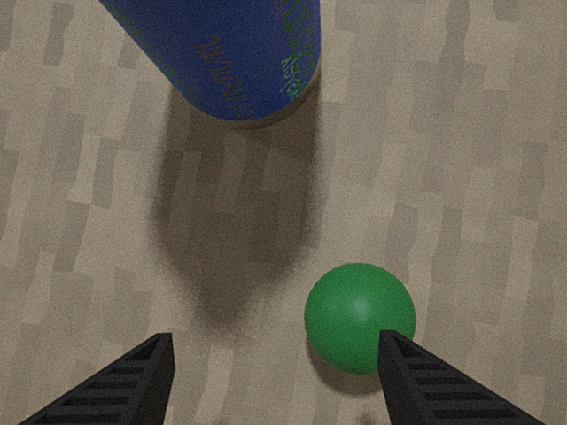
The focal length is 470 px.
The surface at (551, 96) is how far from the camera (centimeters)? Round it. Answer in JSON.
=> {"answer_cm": 21}
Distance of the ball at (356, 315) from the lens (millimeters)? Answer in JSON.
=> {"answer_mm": 165}
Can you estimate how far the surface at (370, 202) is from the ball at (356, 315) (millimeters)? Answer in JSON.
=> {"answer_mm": 63}
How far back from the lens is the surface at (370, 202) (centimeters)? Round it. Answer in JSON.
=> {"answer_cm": 21}
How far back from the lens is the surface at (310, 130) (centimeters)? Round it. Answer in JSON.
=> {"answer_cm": 22}
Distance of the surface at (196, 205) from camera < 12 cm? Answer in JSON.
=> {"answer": false}
